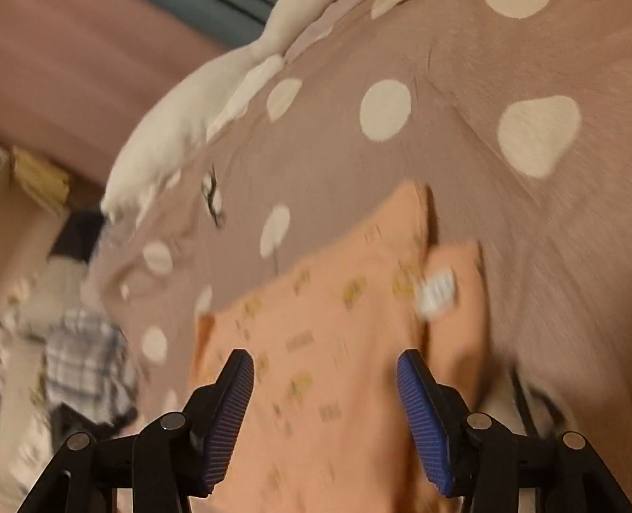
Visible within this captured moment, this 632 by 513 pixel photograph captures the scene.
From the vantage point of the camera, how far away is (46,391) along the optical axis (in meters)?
0.806

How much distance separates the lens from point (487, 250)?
177 millimetres

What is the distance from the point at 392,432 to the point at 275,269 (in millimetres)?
260

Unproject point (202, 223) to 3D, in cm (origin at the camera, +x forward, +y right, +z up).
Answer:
(59.8, -20.9, 6.2)

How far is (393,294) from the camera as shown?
0.207 meters

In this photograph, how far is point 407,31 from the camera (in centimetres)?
30.1

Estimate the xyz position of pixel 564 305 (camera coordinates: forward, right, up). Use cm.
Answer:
(12.8, 11.8, -2.2)

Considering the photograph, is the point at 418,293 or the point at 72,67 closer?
the point at 418,293

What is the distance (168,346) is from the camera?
61.3 cm

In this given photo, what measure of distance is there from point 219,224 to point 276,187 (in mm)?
158

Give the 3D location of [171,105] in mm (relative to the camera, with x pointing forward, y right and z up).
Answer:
(651, -321, 337)

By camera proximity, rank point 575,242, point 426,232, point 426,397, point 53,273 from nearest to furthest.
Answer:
1. point 426,397
2. point 575,242
3. point 426,232
4. point 53,273

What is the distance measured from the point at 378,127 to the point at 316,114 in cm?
10.3

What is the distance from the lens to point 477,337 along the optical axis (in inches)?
6.13

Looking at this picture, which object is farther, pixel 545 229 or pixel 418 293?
pixel 418 293

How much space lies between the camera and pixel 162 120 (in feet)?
2.141

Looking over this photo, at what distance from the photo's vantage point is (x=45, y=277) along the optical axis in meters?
1.181

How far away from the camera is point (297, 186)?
16.56 inches

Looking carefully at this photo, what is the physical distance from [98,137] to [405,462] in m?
1.689

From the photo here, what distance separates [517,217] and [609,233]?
57 mm

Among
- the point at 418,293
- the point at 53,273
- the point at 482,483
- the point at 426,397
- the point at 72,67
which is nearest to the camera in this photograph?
the point at 482,483

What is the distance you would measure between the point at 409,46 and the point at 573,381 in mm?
338

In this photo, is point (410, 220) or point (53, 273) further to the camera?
point (53, 273)
